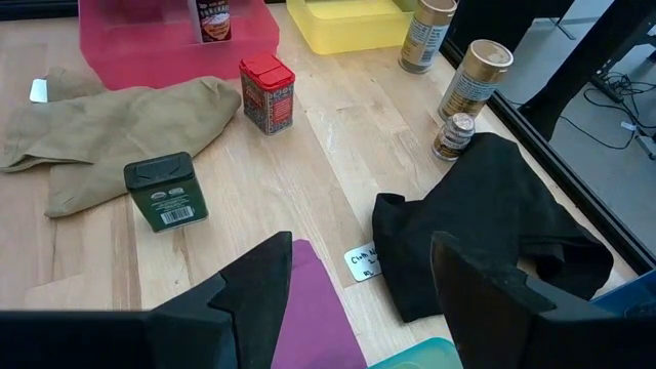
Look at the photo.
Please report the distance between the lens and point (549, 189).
46 centimeters.
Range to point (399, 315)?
34 centimeters.
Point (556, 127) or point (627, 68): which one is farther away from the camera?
Point (627, 68).
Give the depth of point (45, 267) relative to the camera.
32 centimeters.
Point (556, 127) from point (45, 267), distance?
231 centimeters.
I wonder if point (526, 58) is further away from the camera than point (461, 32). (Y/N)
Y.
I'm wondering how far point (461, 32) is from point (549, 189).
156 centimeters.
